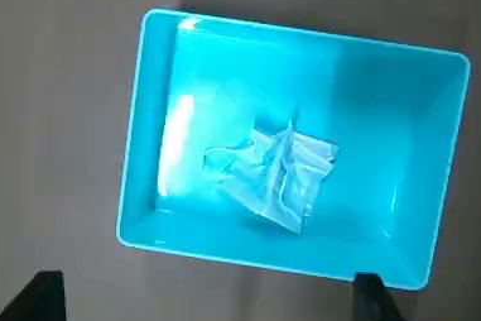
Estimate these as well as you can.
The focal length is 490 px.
1. How much lateral travel brings the tool tip in line with the blue box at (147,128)? I need it in centimetres. Answer in a sentence.
Measured sideways from the fingers, the position of the blue box is 9.8 centimetres left.
2. Determine the axial distance between the fingertips and the blue box. I need it in centimetres. Answer in a sentence.
The forward offset of the blue box from the gripper's fingertips along the gripper's axis is 38.2 centimetres.
3. The used mask, left of the hand or right of it? Answer in a sentence.
To bring the tool in line with the used mask, nudge it right.
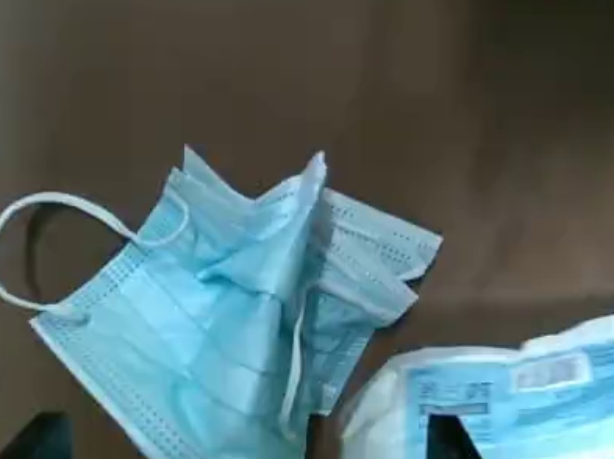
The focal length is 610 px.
4. How much lateral travel brings the tool tip in line with the used mask? I need it in centimetres. Answer in a sentence.
Measured sideways from the fingers, the position of the used mask is 0.7 centimetres left.
5. Determine the axial distance between the fingertips and the used mask. I need it in centimetres. Answer in a sentence.
The forward offset of the used mask from the gripper's fingertips along the gripper's axis is 3.2 centimetres.
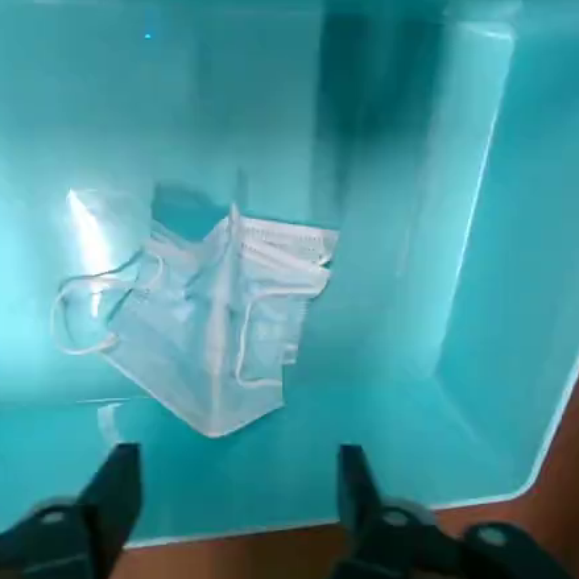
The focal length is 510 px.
6. How much lateral travel brings the tool tip in line with the used mask? I need it in centimetres. Answer in a sentence.
Measured sideways from the fingers, the position of the used mask is 1.7 centimetres left.
7. Determine the axial distance between the fingertips and the used mask. I need it in centimetres. Answer in a sentence.
The forward offset of the used mask from the gripper's fingertips along the gripper's axis is 10.4 centimetres.
